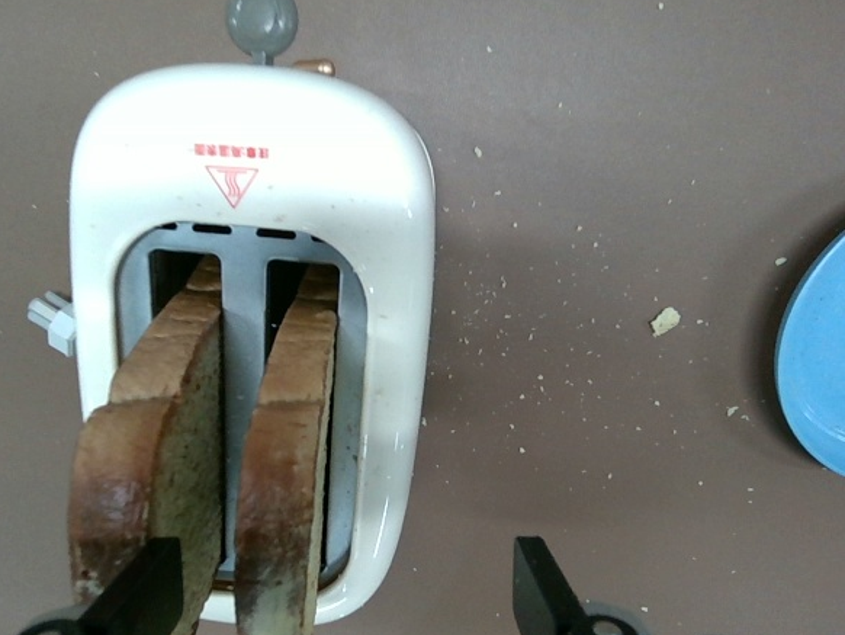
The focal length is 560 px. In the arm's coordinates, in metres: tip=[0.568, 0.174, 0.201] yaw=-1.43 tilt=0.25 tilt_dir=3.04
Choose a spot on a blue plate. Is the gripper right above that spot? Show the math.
Blue plate: pixel (810, 343)
Going straight down, the gripper lands at: (365, 460)
Gap right in the picture ≈ 0.260 m
Gap up in the picture ≈ -0.010 m, after correcting for the viewing angle (in raw pixels, the point is above the landing spot)
Picture right, in the arm's axes = (cos(yaw), sin(yaw)) = (cos(-1.43), sin(-1.43)) = (0.140, -0.990)
Picture up, in the arm's axes = (-sin(yaw), cos(yaw)) = (0.990, 0.140)
Move = gap right × picture right + gap up × picture up = 0.260 × (0.140, -0.990) + (-0.010) × (0.990, 0.140) = (0.027, -0.259) m
Goal = tip + move = (0.568, 0.174) + (0.027, -0.259) = (0.595, -0.085) m
Distance to move = √(0.027² + (-0.259)²) = 0.260 m
Lined up (within 0.02 m)? 0.260 ≥ 0.02, so no
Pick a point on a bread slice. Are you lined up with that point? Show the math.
Bread slice: pixel (145, 481)
Going straight down, the gripper lands at: (365, 460)
Gap right in the picture ≈ -0.048 m
Gap up in the picture ≈ 0.033 m, after correcting for the viewing angle (in raw pixels, the point is below the landing spot)
Picture right, in the arm's axes = (cos(yaw), sin(yaw)) = (cos(-1.43), sin(-1.43)) = (0.140, -0.990)
Picture up, in the arm's axes = (-sin(yaw), cos(yaw)) = (0.990, 0.140)
Move = gap right × picture right + gap up × picture up = -0.048 × (0.140, -0.990) + 0.033 × (0.990, 0.140) = (0.026, 0.052) m
Goal = tip + move = (0.568, 0.174) + (0.026, 0.052) = (0.594, 0.226) m
Distance to move = √(0.026² + 0.052²) = 0.058 m
Lined up (within 0.02 m)? 0.058 ≥ 0.02, so no
